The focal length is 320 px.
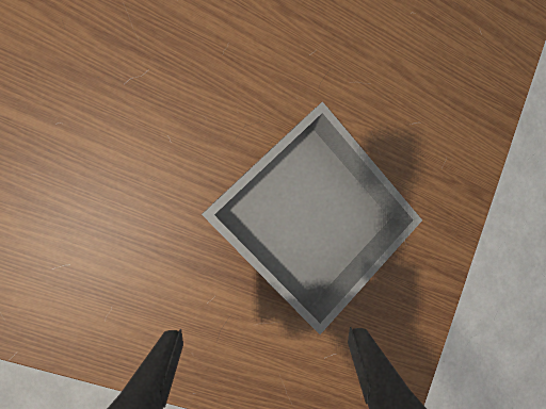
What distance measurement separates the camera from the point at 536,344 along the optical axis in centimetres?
117.7

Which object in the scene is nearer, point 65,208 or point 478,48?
point 65,208

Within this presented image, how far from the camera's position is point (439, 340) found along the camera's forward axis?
319 millimetres

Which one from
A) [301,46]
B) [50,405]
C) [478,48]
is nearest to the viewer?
[301,46]

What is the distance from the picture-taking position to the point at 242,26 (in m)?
0.277

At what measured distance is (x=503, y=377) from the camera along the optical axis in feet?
3.746

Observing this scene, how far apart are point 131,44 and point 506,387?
4.978 feet

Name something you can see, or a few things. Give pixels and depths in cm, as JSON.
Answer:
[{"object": "tray", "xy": [315, 217], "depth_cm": 28.7}]

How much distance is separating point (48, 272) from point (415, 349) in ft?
1.084

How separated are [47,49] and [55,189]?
0.107m

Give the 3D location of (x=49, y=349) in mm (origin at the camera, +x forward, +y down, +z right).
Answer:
(241, 110, -169)

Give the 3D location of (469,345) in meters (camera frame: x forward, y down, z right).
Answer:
(1.110, 0.492, 0.685)

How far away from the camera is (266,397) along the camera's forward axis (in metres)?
0.279

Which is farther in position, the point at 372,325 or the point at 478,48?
the point at 478,48

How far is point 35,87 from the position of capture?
0.241m

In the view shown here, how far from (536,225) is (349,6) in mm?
1293

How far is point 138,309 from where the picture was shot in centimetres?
25.6

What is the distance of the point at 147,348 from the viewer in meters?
0.257
